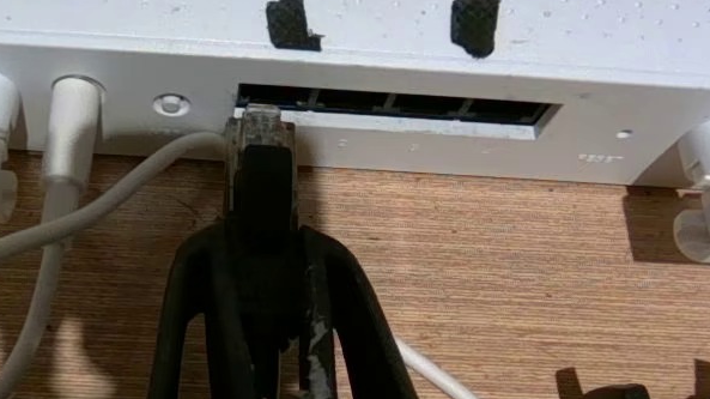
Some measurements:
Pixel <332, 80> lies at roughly 13.3 cm from the camera.
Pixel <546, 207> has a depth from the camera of 16.9 cm.
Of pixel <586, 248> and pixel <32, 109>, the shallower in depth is pixel <32, 109>.
